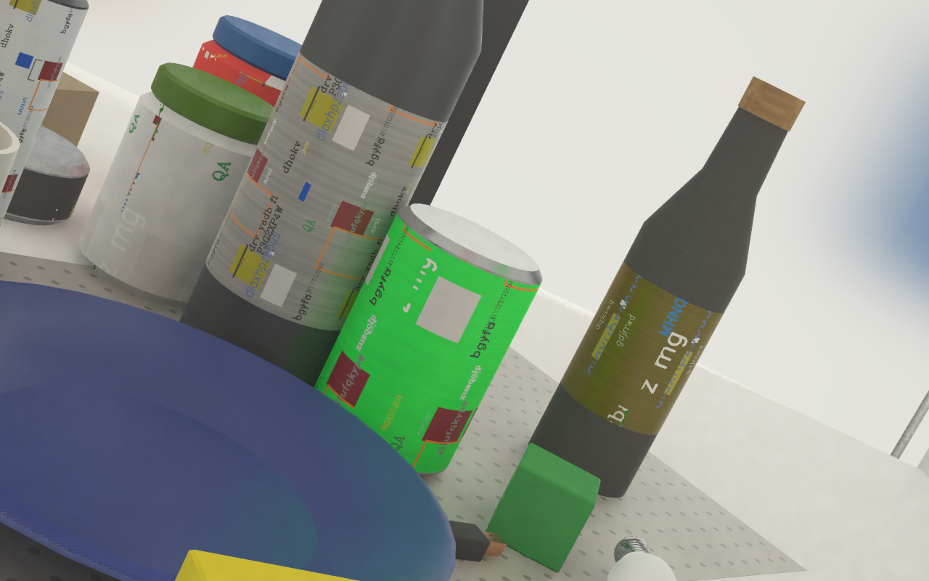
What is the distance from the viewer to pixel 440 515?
1.775ft

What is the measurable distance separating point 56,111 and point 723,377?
603 mm

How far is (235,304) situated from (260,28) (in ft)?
0.805

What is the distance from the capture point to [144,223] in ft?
2.197

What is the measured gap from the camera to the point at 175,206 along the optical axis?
66.7 cm

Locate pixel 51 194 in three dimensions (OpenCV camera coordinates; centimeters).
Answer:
(-21.4, -5.0, 70.6)

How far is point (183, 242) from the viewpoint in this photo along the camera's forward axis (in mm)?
675

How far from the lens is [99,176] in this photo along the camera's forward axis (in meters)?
0.851

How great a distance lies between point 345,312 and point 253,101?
13.2 cm

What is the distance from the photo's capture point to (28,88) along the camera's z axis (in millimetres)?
588

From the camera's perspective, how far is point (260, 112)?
2.232ft

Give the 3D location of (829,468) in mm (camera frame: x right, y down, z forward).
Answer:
(276, 134, 1029)

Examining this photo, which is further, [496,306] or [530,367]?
[530,367]

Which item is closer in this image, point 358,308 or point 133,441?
point 133,441

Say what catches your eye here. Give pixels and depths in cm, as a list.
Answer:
- jar (173, 183): 66.4 cm
- bottle (665, 301): 70.1 cm

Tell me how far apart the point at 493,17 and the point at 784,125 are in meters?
1.068

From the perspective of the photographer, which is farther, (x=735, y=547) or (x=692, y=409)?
(x=692, y=409)

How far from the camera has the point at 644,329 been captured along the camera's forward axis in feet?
2.313
